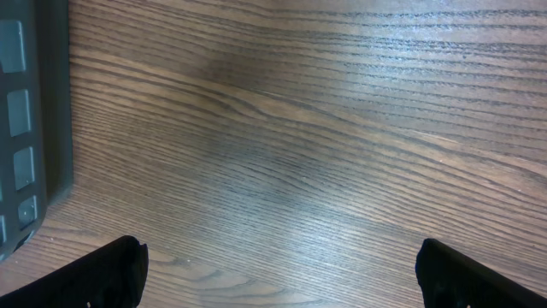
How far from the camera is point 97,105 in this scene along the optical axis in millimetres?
206

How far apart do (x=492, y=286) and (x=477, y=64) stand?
14.8 centimetres

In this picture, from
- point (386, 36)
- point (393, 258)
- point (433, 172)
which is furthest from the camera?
point (393, 258)

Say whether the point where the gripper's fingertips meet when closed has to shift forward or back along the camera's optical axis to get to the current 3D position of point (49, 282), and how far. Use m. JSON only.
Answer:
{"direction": "back", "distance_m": 0.034}

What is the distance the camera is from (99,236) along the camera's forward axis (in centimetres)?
25.4

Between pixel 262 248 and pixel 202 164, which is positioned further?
pixel 262 248

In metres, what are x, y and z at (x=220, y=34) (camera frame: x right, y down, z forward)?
(-0.035, -0.077, 0.177)

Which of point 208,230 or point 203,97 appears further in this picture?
point 208,230

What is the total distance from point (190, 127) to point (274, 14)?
96 millimetres

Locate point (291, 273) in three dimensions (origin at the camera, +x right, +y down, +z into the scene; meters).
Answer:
(0.014, 0.102, 0.238)

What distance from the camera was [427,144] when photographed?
0.604ft

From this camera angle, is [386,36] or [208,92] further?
[208,92]

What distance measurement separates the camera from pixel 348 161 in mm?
196

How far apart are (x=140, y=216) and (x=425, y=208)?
22.9cm

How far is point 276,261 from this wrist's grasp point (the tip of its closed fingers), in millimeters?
151

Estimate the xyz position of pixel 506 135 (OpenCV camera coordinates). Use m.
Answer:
(0.148, -0.012, 0.175)

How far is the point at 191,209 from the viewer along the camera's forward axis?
22.8 cm

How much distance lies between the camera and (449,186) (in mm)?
193

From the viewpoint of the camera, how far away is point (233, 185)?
0.704 feet

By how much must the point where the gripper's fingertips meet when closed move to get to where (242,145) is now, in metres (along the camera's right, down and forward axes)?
(-0.023, -0.041, 0.106)

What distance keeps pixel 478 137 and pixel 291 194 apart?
131 mm

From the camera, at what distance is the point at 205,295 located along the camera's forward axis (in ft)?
0.86

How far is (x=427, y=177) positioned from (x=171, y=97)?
7.42 inches

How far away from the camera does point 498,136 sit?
176 millimetres

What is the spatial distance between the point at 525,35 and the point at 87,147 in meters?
0.30

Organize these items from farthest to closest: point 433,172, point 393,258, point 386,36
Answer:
point 393,258, point 433,172, point 386,36

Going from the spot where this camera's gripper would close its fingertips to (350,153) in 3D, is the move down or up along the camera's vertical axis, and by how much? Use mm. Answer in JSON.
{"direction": "up", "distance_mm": 35}
